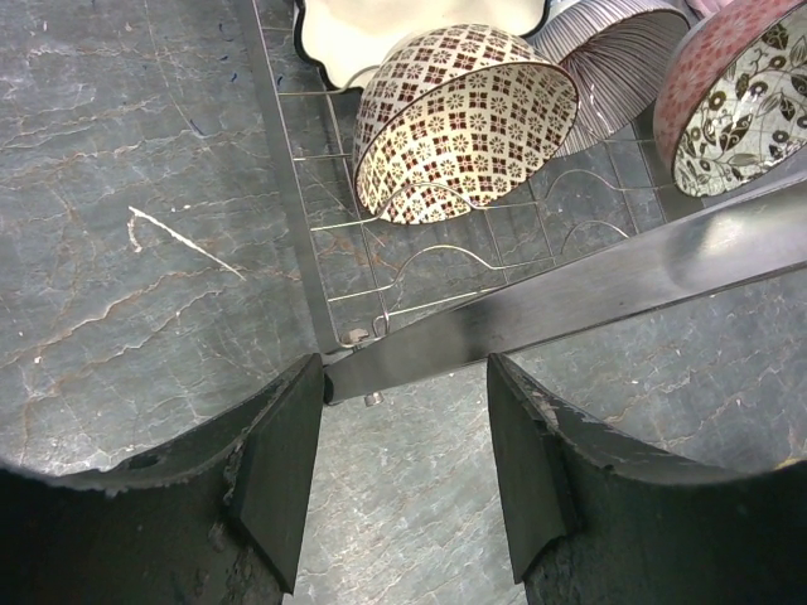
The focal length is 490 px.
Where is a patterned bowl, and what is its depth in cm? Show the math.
Position in the image: (467, 112)
Endpoints: (386, 218), (520, 39)
Apparent size = sqrt((520 - 386)**2 + (218 - 39)**2) = 224 px
Physical size ~ 11.6 cm
Depth = focal length * physical size / apparent size = 490 * 11.6 / 224 = 25.4 cm
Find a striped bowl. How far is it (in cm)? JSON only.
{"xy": [614, 44], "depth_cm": 30.5}
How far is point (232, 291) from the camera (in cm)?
26.9
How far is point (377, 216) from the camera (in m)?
0.271
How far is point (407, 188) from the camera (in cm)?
29.1
